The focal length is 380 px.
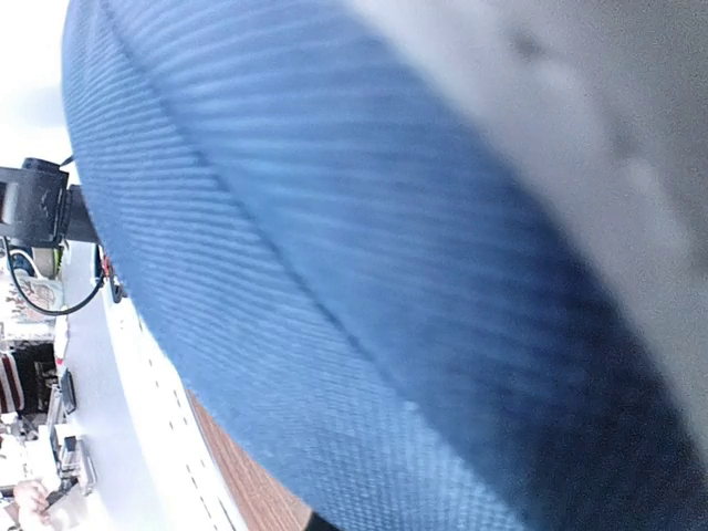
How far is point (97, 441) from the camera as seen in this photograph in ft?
1.383

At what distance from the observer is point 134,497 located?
34.0cm

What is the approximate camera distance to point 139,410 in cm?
31.6

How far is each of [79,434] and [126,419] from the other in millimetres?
325

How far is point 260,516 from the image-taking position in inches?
8.20

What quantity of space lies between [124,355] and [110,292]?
8.6cm

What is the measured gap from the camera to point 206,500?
9.65 inches

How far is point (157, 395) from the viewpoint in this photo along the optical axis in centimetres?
29.2

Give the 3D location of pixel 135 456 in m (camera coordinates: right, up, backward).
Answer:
(-0.250, -0.216, -0.329)

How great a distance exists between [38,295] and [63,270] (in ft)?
0.256

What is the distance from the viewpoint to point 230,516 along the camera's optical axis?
0.743 feet

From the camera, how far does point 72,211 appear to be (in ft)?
1.026

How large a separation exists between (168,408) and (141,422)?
79 mm

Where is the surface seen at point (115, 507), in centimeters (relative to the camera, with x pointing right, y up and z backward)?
(-36.5, -36.5, -39.5)

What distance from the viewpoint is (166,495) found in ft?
0.938

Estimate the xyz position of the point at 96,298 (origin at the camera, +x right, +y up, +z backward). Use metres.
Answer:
(-0.349, -0.046, -0.414)
